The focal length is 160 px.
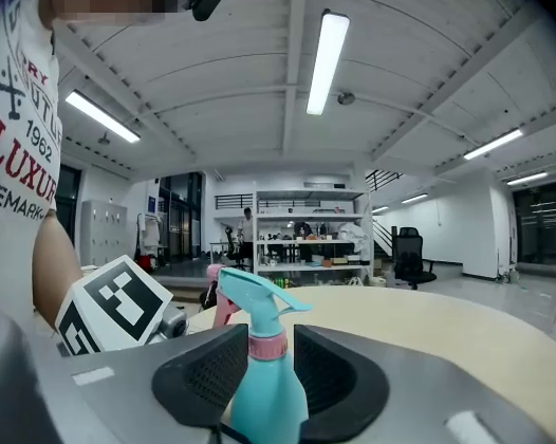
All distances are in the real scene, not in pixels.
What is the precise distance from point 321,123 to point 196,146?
2313mm

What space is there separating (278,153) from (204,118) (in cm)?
153.8

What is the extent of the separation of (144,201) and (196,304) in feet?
11.267

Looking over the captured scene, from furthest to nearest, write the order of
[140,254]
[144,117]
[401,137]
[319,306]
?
1. [140,254]
2. [401,137]
3. [144,117]
4. [319,306]

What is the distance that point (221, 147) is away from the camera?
2962mm

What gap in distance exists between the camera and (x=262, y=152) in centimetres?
316.9

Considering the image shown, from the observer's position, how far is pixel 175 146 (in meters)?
2.441

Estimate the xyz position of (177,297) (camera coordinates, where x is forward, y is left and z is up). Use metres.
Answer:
(2.139, 1.662, -1.203)

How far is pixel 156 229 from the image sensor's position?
11.835 ft

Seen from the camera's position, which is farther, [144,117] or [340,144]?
[340,144]

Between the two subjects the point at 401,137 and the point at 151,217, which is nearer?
the point at 401,137

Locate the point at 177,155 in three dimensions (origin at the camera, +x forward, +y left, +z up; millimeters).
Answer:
(2968, 2109, 1464)

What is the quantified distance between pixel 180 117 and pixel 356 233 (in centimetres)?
329.5

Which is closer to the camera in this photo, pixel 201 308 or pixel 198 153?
pixel 201 308

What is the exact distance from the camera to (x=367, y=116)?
84.74 inches

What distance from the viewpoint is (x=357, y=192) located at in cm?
266.0

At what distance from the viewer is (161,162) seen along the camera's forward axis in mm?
3070

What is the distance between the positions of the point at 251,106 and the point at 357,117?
162.0 cm

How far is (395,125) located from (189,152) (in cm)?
381.3

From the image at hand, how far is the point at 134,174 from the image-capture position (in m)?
3.091

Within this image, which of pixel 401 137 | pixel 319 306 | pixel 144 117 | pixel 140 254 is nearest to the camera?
pixel 319 306

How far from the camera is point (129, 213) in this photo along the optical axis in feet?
10.107

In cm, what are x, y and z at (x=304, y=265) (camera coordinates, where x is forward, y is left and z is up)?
(251.2, -44.6, -71.0)
